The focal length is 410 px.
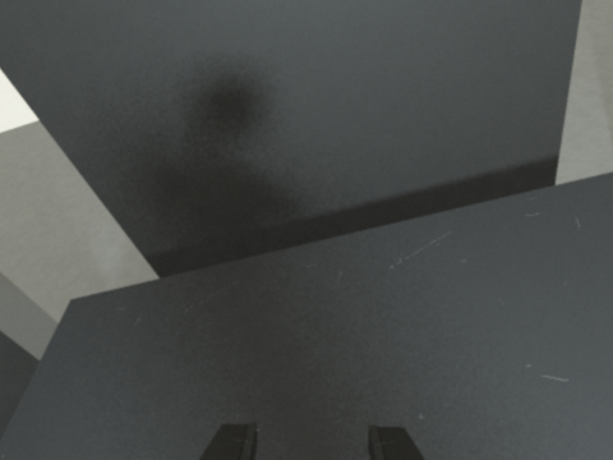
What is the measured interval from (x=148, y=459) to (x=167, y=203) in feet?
1.408

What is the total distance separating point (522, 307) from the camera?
36.5 centimetres

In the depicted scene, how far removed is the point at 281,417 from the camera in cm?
35.0

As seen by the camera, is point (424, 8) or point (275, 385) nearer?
point (275, 385)

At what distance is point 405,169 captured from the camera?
67.1 cm

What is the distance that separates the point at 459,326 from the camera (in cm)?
36.7

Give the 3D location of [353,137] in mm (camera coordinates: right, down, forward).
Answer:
(71, -142, 629)

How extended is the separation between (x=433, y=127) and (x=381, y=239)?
24.9 centimetres

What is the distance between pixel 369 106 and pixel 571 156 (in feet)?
5.469

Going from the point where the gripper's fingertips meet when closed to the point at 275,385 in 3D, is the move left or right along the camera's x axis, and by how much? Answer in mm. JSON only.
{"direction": "left", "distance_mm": 30}

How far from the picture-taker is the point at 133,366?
434 mm

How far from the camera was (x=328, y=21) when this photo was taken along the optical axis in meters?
0.520

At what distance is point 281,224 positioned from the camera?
2.410 feet

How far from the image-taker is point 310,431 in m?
0.334

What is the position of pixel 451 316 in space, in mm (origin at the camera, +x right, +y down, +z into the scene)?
(132, 78, 377)

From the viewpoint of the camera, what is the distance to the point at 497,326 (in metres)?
0.358

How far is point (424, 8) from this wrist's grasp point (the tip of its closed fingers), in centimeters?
54.6

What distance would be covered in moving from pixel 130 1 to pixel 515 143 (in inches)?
22.83

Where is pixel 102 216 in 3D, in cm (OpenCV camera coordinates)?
(-131.3, -8.7, 262.1)

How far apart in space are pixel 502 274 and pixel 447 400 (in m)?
0.139

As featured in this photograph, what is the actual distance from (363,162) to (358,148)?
2.8cm
